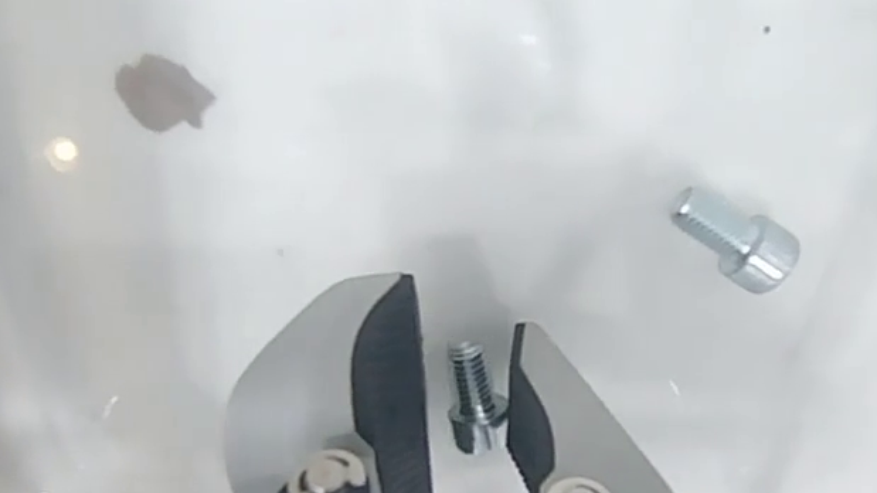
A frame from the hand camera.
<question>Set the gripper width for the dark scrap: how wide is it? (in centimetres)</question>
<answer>1.4</answer>
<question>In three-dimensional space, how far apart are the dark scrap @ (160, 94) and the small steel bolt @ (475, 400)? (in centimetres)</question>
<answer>7.9</answer>
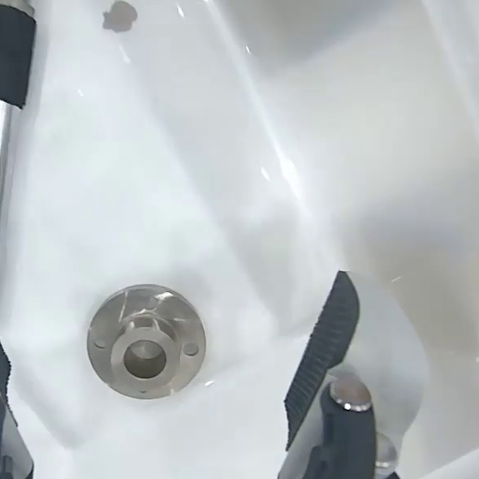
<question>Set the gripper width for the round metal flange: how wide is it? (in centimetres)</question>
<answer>5.6</answer>
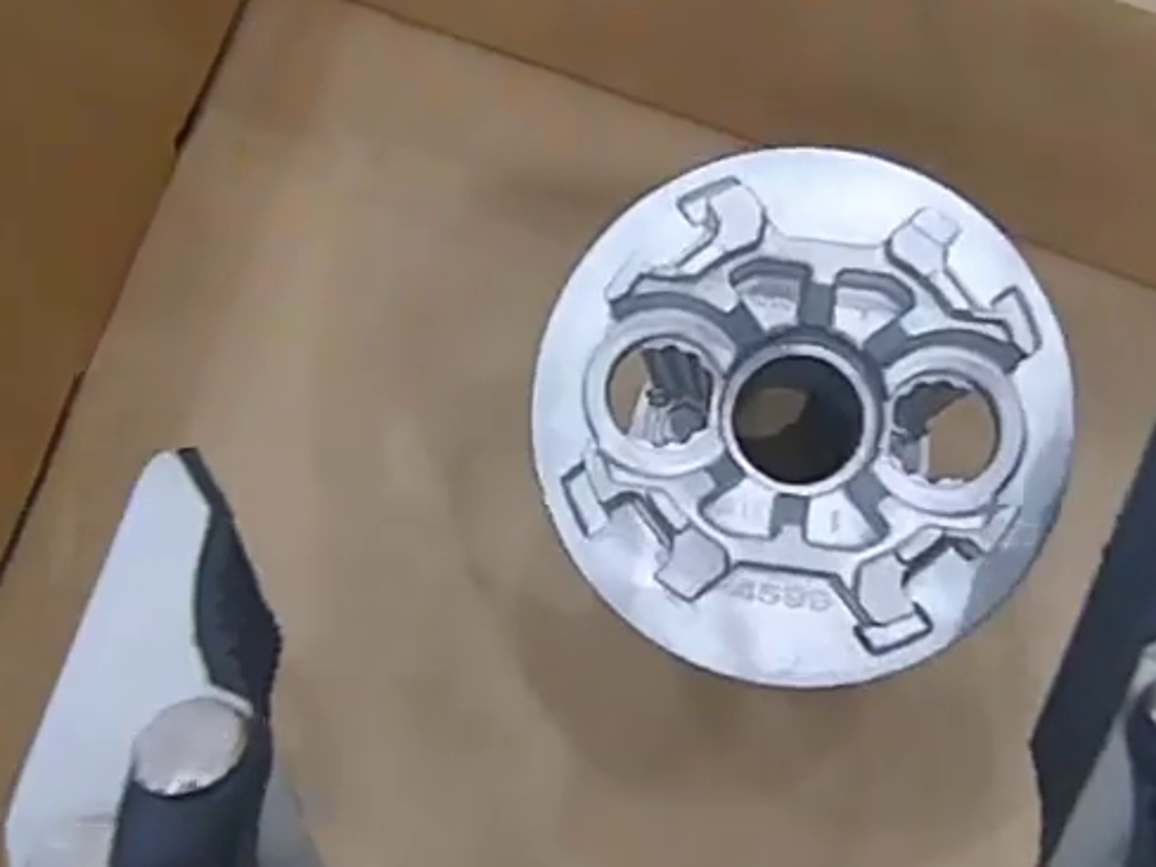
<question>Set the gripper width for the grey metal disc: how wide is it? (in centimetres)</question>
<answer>5.5</answer>
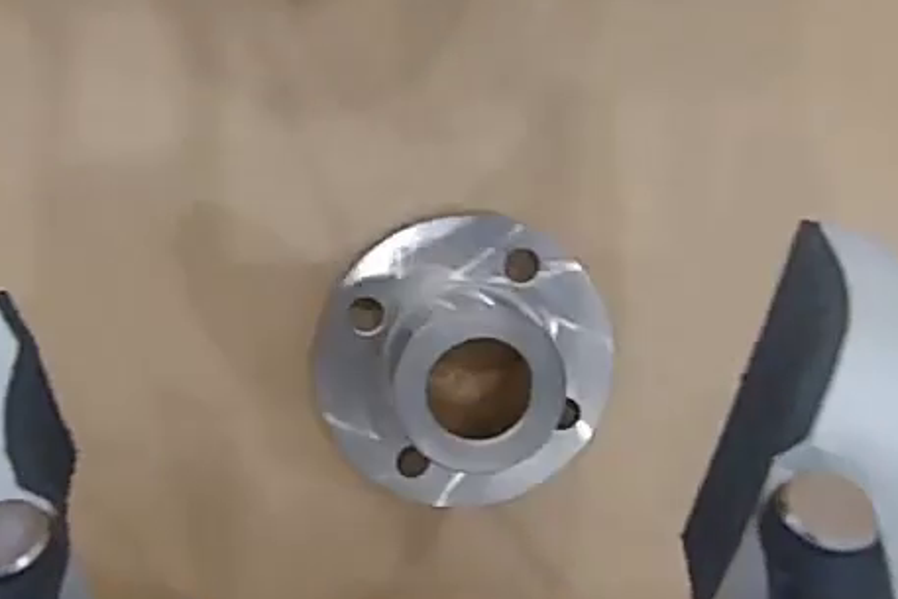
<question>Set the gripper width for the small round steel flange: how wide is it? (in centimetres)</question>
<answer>5.6</answer>
